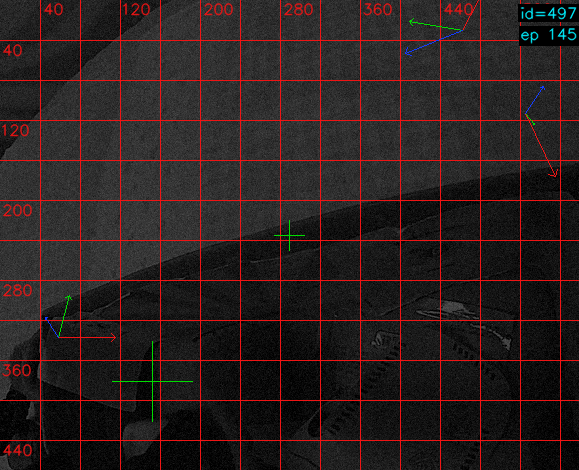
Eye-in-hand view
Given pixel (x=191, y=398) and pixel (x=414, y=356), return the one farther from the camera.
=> Pixel (x=191, y=398)
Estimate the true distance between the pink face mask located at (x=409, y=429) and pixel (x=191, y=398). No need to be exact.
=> 17 centimeters
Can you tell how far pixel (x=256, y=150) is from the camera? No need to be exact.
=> 31 centimeters
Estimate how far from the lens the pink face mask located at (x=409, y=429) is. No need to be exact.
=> 15 centimeters
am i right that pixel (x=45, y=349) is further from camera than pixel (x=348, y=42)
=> Nope
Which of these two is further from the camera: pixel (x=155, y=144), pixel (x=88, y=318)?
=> Pixel (x=155, y=144)
